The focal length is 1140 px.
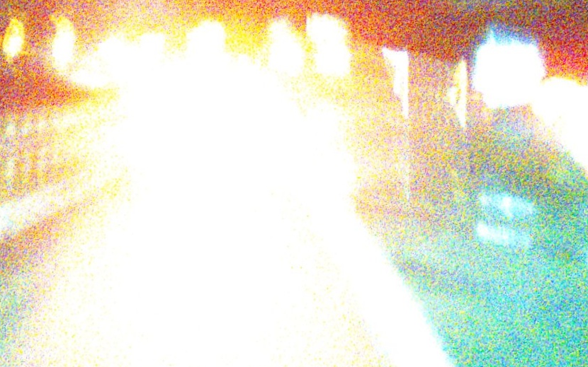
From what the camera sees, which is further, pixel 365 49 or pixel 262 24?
pixel 262 24

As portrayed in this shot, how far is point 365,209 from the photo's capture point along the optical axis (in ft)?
47.0

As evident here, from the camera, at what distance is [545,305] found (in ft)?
27.1

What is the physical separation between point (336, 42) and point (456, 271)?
53.0 metres

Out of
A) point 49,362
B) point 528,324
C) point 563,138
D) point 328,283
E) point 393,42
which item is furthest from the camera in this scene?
point 393,42

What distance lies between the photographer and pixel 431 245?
37.6ft

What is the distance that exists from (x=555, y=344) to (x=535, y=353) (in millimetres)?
290

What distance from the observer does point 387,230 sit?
12.1 m

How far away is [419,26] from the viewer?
32778mm

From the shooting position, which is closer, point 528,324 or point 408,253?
point 528,324

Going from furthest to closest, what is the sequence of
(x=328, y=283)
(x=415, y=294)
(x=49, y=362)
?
(x=328, y=283) → (x=415, y=294) → (x=49, y=362)

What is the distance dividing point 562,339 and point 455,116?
85.7ft

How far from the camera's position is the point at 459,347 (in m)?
7.10

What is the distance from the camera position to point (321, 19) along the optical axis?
203 ft

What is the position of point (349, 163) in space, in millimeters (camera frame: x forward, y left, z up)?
(62942, -3039, 1046)

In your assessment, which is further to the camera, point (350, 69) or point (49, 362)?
point (350, 69)

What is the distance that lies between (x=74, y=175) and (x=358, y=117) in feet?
141

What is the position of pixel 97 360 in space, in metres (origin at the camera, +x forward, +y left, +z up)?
(6.69, 1.13, -0.98)

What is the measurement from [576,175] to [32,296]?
46.7ft

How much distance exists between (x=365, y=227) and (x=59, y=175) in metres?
9.40

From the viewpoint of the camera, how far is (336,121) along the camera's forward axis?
6256 centimetres

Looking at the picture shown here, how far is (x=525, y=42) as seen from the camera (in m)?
32.5

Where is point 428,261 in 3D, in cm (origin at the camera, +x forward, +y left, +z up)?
(1026, -119, -66)
